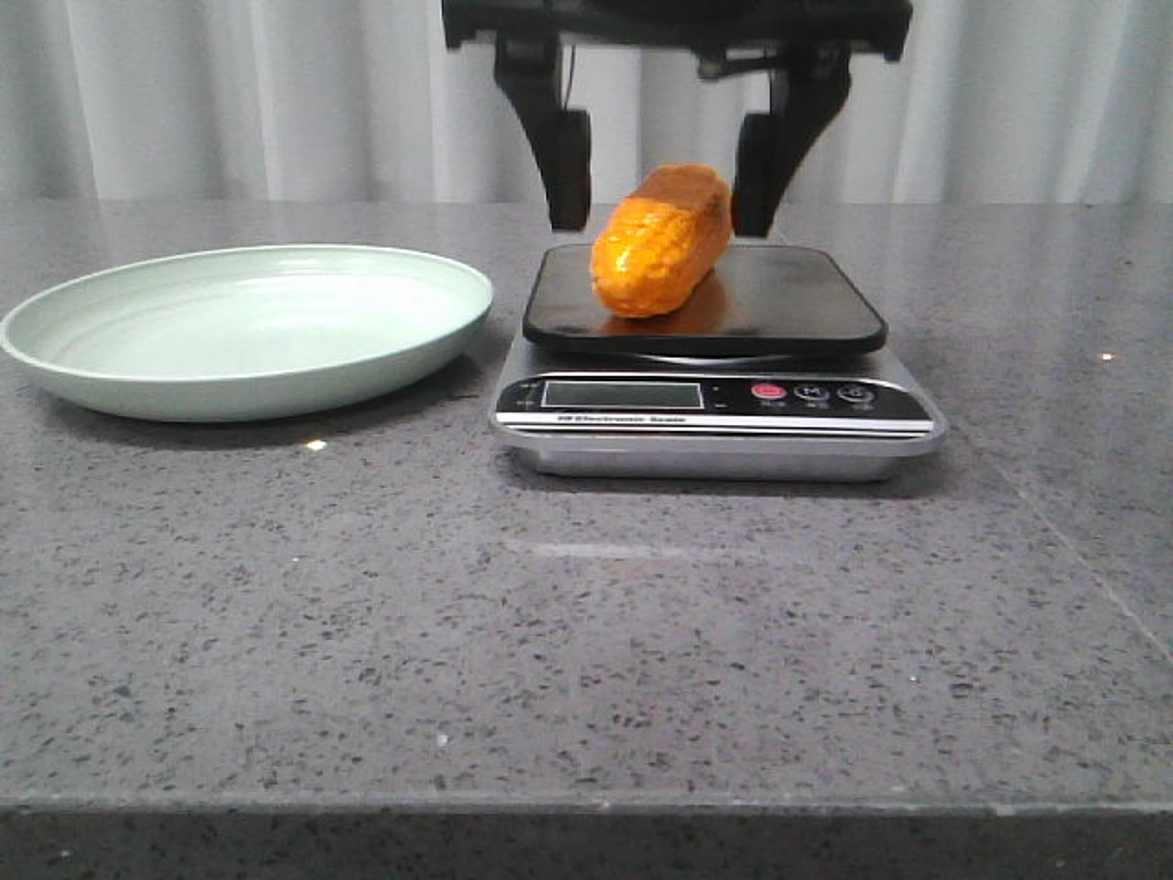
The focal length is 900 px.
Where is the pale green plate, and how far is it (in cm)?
(151, 340), 42.5 cm
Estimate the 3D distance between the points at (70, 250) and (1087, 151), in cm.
90.8
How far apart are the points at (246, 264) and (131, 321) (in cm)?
6.8
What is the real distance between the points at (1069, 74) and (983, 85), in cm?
7.0
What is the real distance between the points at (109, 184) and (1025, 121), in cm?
79.5
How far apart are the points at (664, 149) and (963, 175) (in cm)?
27.4
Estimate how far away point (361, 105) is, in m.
0.80
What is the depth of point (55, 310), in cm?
39.7
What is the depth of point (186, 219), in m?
0.80
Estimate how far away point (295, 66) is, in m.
0.73
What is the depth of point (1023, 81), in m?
0.79
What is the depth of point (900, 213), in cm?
76.5
